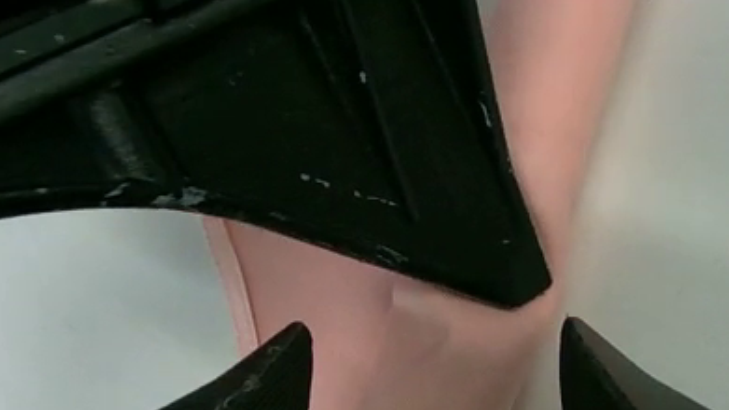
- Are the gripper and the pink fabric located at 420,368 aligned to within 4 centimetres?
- yes
